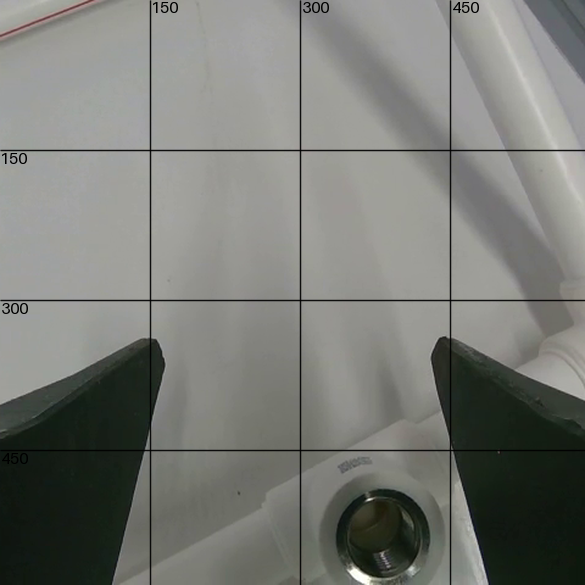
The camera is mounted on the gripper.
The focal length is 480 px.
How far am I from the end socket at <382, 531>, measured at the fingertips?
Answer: Around 2.3 inches to the end socket at <382, 531>.
